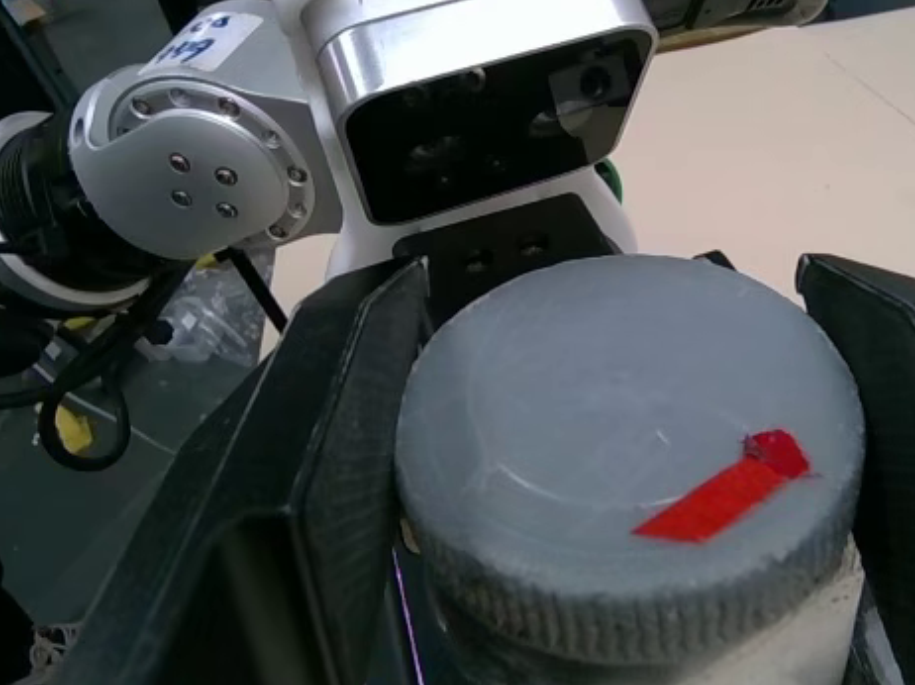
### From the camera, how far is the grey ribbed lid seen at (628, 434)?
Maybe 7.3cm.

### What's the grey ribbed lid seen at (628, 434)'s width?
4.3cm or so.

